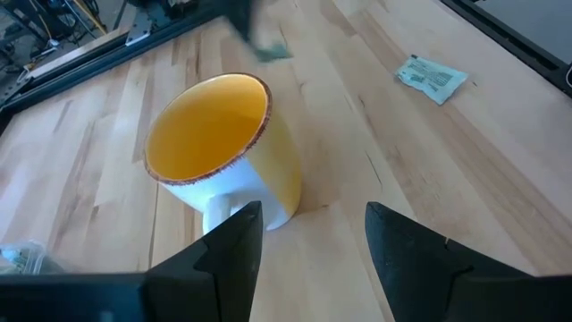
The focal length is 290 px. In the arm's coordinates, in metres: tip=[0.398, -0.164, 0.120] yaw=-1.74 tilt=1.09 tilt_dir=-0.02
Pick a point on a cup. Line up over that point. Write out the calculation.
Cup: at (233, 119)
Spot straight below the gripper: (351, 298)
Offset right in the image ≈ -0.059 m
Offset up in the image ≈ 0.104 m
Image right, in the arm's axes = (cos(yaw), sin(yaw)) = (cos(-1.74), sin(-1.74)) = (-0.168, -0.986)
Image up, in the arm's axes = (-sin(yaw), cos(yaw)) = (0.986, -0.168)
Move = offset right * image right + offset up * image up = -0.059 * (-0.168, -0.986) + 0.104 * (0.986, -0.168) = (0.112, 0.041) m
Goal = tip + move = (0.398, -0.164) + (0.112, 0.041) = (0.510, -0.123) m
Distance to move = sqrt(0.112^2 + 0.041^2) = 0.119 m
Lined up before the move (within 0.02 m)? 0.119 >= 0.02, so no
